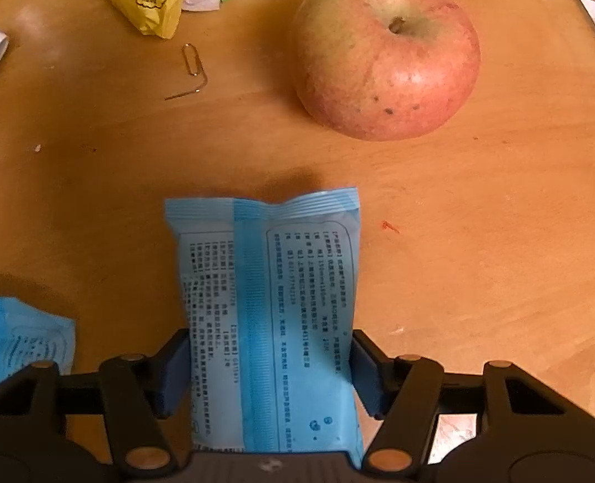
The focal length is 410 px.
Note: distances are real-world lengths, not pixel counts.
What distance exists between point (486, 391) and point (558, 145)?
0.602 feet

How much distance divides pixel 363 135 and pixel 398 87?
30 millimetres

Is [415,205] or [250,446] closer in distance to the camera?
[250,446]

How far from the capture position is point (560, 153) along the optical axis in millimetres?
197

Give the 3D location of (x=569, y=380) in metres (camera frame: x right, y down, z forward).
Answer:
(0.150, 0.075, 0.180)

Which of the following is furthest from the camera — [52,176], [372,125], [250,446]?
[52,176]

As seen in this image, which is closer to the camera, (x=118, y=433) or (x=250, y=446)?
(x=118, y=433)

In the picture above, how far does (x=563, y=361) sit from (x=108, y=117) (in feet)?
0.88

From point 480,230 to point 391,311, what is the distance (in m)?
0.06

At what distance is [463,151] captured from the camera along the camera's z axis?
0.19 meters

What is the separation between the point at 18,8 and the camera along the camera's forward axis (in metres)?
0.19

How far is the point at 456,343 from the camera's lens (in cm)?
17.9

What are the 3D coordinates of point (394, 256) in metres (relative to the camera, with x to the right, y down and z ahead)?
(0.044, 0.007, 0.182)

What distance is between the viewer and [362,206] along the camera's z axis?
0.18m

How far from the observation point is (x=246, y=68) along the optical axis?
0.622 ft

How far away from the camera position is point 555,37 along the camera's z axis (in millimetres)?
210

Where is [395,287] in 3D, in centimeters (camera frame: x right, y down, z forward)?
(4.4, 2.0, 18.0)

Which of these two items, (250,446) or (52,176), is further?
(52,176)

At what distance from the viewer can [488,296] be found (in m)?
0.18

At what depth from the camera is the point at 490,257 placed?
185mm

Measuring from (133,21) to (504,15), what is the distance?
218mm

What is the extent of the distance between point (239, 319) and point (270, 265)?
0.02 meters

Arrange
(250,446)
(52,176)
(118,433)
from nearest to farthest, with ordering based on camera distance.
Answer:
(118,433)
(250,446)
(52,176)
